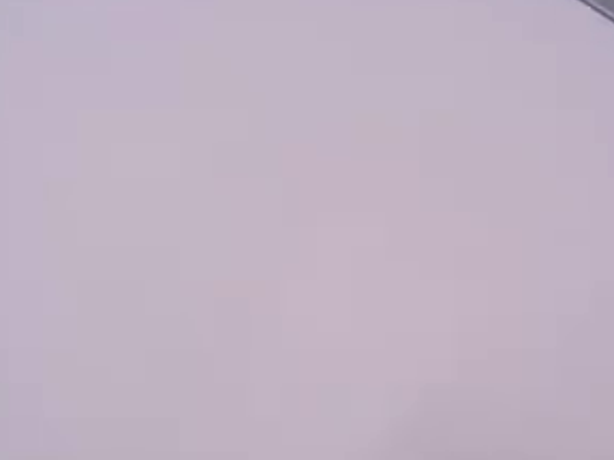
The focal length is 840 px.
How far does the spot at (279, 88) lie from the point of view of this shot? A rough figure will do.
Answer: 0.30 metres.
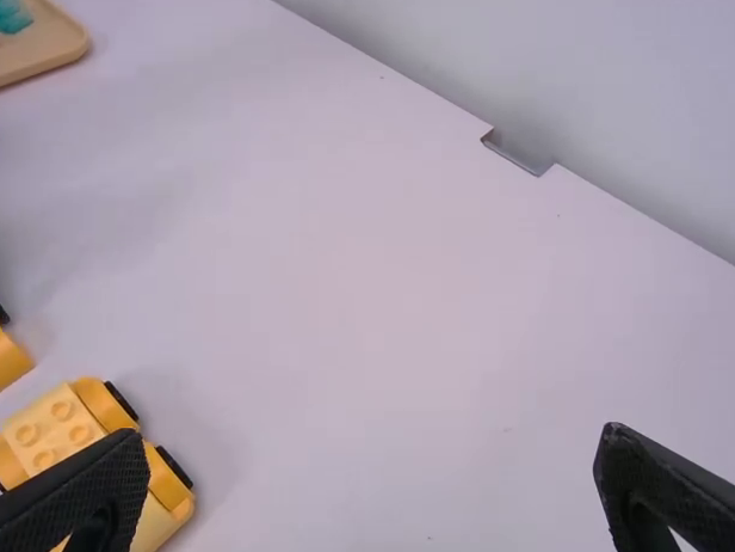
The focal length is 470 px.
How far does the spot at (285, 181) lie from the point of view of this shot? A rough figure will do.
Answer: 0.37 metres.
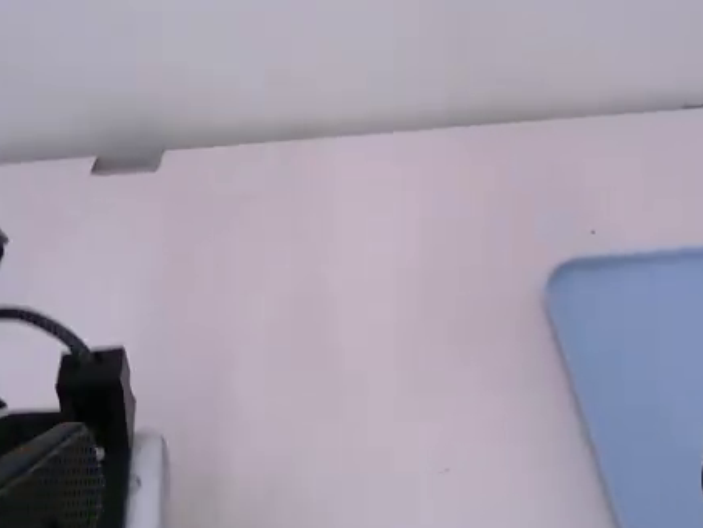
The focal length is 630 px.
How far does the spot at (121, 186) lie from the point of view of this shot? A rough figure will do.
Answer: 0.59 metres.
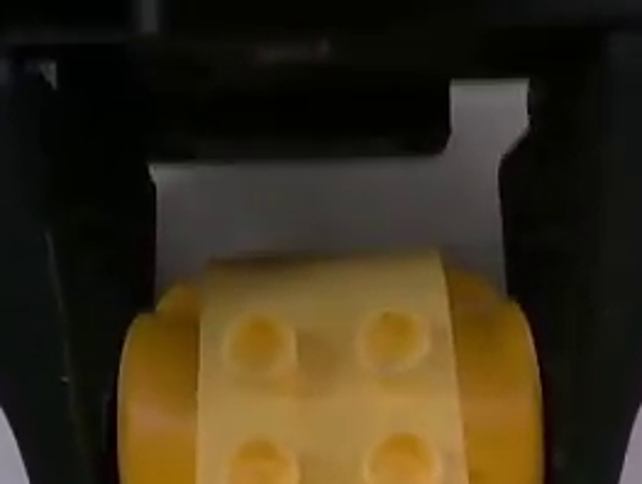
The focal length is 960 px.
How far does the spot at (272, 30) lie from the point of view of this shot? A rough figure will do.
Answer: 0.10 metres.
